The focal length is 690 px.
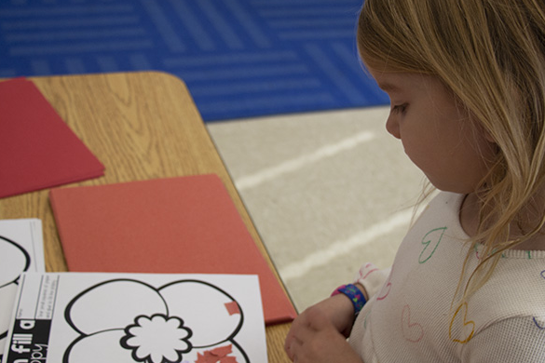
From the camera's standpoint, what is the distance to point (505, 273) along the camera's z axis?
557 millimetres

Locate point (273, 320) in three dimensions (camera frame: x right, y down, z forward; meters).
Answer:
(0.00, 0.15, 0.74)

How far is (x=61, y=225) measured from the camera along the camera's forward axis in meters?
0.83

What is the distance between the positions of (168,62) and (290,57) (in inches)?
19.8

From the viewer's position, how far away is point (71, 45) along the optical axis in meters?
2.62

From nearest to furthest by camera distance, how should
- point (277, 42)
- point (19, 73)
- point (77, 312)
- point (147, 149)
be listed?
1. point (77, 312)
2. point (147, 149)
3. point (19, 73)
4. point (277, 42)

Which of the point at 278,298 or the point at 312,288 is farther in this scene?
the point at 312,288

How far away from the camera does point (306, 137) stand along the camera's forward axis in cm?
234

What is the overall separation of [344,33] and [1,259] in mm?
2444

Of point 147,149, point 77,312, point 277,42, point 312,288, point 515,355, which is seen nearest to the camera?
point 515,355

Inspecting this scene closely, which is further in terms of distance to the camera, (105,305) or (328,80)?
(328,80)

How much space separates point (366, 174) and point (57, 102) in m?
1.30

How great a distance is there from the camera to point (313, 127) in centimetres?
240

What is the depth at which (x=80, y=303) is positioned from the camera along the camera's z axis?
720 millimetres

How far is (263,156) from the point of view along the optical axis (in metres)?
2.22

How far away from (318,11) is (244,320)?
261 centimetres

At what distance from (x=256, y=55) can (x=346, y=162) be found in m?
0.75

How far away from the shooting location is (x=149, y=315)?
72 centimetres

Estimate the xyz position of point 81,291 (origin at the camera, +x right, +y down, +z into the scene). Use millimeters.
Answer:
(-204, 118, 736)

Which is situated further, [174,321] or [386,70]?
[174,321]

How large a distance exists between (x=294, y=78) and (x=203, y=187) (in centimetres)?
180

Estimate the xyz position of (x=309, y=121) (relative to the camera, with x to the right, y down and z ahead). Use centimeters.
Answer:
(13, -21, 243)

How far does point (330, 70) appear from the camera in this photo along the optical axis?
9.04 ft
